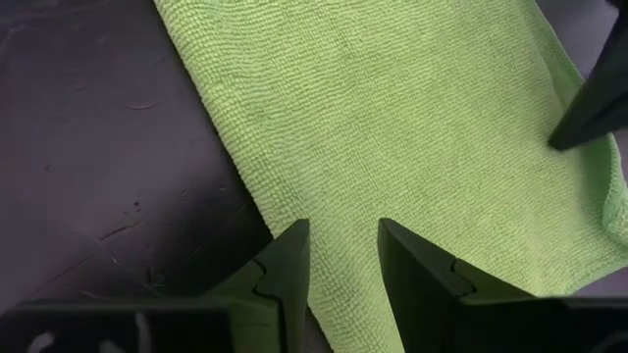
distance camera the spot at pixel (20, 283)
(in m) 0.099
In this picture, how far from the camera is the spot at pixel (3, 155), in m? 0.100
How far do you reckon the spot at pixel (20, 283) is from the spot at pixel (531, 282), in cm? 21.6
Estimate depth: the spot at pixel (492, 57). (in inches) 6.7
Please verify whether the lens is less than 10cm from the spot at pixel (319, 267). No.
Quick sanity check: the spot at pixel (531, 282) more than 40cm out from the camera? No.
